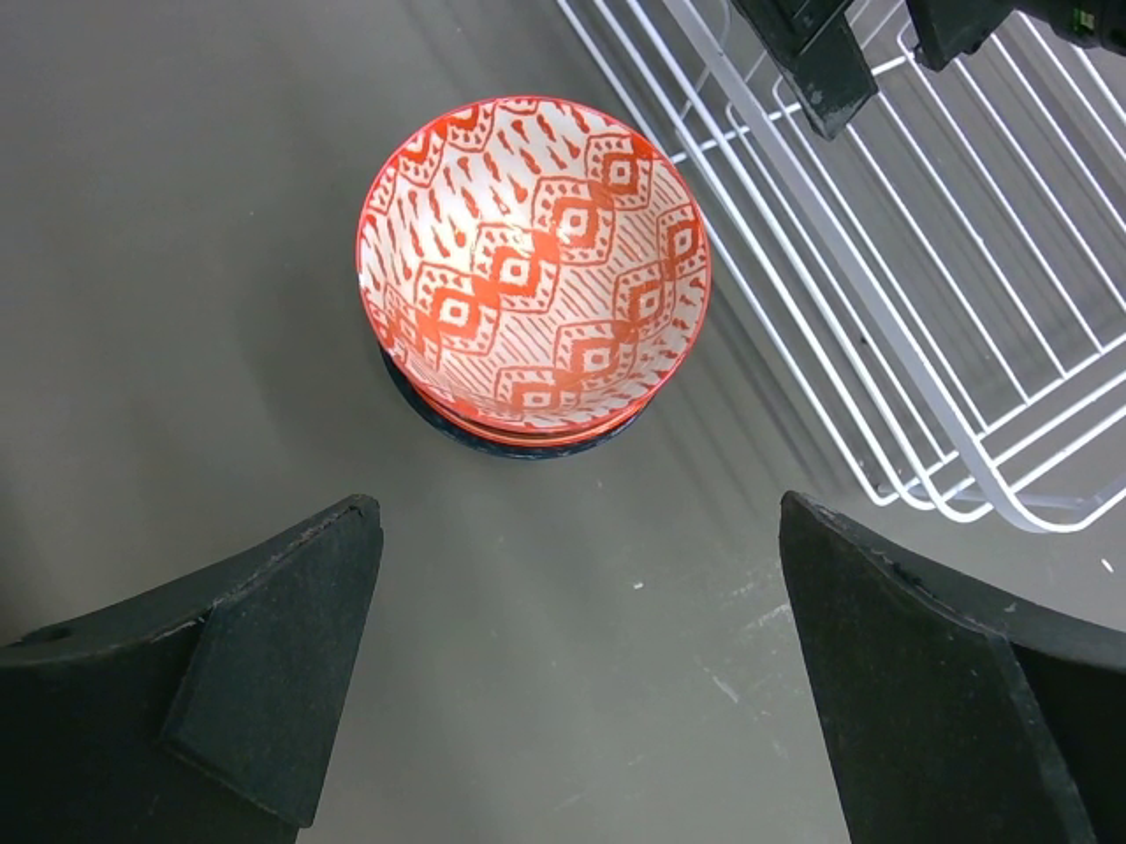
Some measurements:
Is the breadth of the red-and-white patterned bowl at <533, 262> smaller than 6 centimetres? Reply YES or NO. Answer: NO
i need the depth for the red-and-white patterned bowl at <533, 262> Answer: About 272 millimetres.
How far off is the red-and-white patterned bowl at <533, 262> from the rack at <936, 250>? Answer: 241 millimetres or so.
